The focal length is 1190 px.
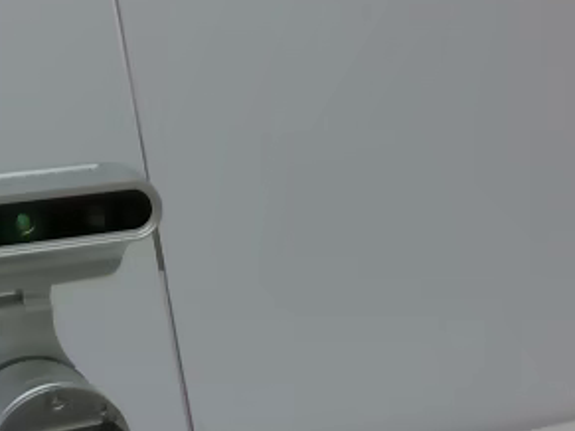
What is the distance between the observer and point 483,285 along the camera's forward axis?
911 millimetres

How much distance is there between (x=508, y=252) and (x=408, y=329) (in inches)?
3.72

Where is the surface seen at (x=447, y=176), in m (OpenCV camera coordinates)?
(0.118, -0.028, 0.900)

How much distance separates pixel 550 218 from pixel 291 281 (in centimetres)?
19.9

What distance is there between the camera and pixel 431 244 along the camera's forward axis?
0.902 m

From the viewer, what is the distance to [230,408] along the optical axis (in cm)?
88.4

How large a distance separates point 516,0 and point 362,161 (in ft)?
0.532

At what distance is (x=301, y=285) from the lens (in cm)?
88.7

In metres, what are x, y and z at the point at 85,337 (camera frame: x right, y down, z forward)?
(-0.147, 0.089, 0.863)

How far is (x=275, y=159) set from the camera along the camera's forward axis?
2.879 ft

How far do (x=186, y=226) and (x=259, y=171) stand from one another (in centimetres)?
6.7

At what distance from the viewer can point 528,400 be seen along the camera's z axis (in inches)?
36.33

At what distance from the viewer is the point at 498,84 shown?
2.959ft

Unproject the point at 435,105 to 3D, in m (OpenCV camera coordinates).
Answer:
(0.108, -0.081, 0.895)

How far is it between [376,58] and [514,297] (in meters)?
0.207

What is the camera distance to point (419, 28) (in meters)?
0.890

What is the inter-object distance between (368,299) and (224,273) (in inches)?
4.33

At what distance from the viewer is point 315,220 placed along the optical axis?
0.886m
